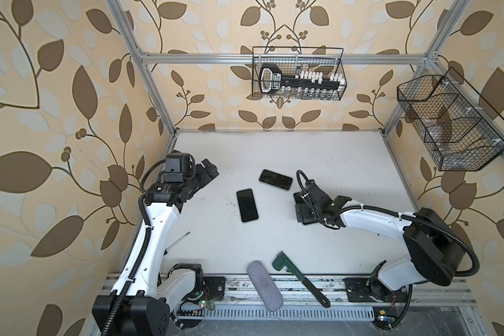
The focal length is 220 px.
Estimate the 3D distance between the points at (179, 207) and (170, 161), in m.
0.12
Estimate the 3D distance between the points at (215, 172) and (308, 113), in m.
0.66
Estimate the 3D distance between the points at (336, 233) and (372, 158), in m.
0.45
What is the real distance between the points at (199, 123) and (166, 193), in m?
0.78
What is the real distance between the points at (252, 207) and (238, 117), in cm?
50.1
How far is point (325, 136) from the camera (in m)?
1.21
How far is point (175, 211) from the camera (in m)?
0.51
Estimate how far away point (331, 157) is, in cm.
110.9
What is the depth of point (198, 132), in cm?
123.1
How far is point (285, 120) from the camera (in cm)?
121.3
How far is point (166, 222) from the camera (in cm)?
47.3
